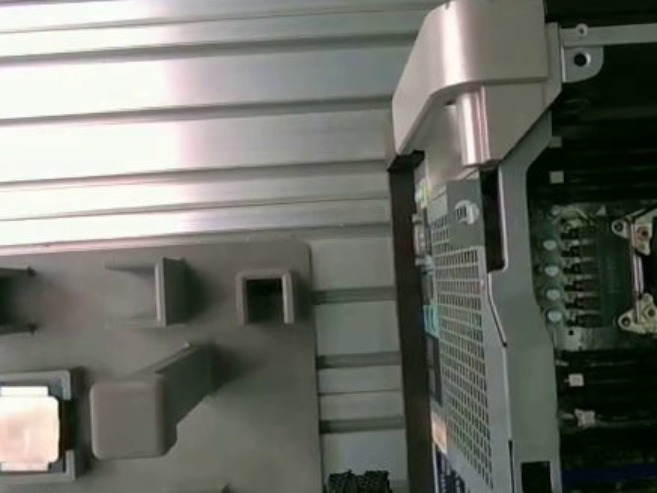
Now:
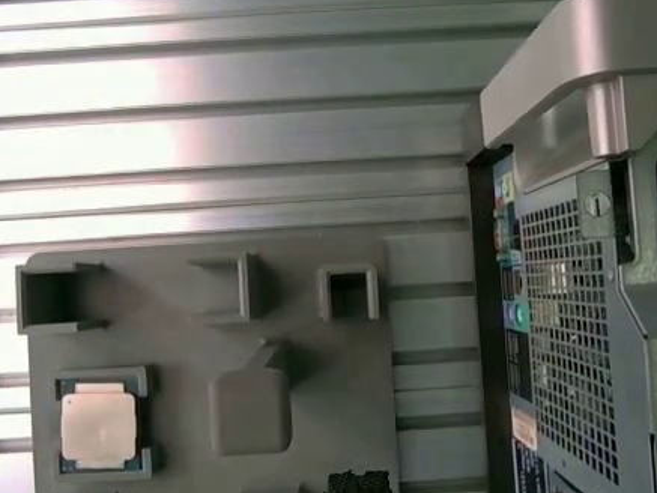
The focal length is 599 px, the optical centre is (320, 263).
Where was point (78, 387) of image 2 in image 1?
[3, 390]
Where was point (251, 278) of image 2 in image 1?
[171, 283]
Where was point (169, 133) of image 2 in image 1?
[101, 138]
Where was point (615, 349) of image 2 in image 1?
[488, 356]
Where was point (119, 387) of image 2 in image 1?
[43, 390]
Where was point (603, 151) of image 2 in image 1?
[471, 160]
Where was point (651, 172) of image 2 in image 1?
[522, 180]
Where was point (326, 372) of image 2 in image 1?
[250, 375]
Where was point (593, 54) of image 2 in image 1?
[456, 65]
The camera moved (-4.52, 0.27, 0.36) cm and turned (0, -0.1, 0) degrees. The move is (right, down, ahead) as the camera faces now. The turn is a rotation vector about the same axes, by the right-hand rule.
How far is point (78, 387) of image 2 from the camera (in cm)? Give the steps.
Same point in image 1: (3, 390)
Lens distortion: small
Without the rotation = (3, 390) rotated by (0, 0.1, 0) degrees = (4, 390)
Disparity in x = 4 - 78 = -74 px
Pixels from centre = 4 - 320 = -316 px
Depth = (focal length * move right - pixels from centre * move ahead) / disparity = (599 * (-4.52) - (-316) * 0.36) / (-74) = (-2707.48 - (-113.76)) / (-74) = -2593.72 / (-74) = 35.1 cm
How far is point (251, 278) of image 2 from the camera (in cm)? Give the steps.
Same point in image 1: (171, 283)
Lens distortion: small
Without the rotation = (171, 283) rotated by (0, 0.1, 0) degrees = (172, 283)
Disparity in x = 172 - 251 = -79 px
Pixels from centre = 172 - 320 = -148 px
Depth = (focal length * move right - pixels from centre * move ahead) / disparity = (599 * (-4.52) - (-148) * 0.36) / (-79) = (-2707.48 - (-53.28)) / (-79) = -2654.2 / (-79) = 33.6 cm
